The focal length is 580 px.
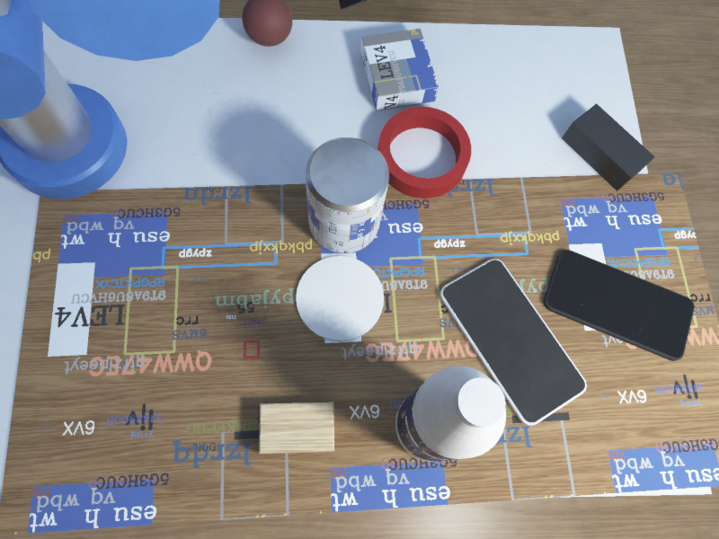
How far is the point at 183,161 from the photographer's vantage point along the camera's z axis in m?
0.631

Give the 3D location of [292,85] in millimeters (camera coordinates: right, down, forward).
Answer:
(-77, -211, 669)

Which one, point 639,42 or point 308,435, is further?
point 639,42

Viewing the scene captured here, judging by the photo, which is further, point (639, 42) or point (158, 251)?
point (639, 42)

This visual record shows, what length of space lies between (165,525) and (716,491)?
1073mm

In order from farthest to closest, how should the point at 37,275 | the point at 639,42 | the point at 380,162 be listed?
the point at 639,42
the point at 37,275
the point at 380,162

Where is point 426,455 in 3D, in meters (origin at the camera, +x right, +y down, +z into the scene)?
(0.055, 0.151, 0.476)

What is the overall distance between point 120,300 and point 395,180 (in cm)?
30.3

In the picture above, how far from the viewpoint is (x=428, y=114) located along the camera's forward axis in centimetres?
63.6

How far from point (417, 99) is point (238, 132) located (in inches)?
8.02

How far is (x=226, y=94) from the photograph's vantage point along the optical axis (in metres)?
0.661

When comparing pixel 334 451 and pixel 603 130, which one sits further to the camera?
pixel 603 130

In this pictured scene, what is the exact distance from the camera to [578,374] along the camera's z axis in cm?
56.7

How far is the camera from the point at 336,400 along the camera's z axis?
555 mm

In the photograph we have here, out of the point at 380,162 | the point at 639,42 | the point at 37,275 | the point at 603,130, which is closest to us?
the point at 380,162

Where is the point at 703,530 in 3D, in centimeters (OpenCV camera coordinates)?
(66.8, 50.7, 113.4)

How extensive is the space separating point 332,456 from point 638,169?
43.0cm

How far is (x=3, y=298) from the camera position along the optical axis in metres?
0.572

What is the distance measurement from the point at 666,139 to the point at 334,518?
45.78 inches

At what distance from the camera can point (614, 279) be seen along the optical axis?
23.68 inches

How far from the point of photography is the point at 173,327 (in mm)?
570

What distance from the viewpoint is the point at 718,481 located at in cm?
54.9

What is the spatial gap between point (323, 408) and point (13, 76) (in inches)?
14.44
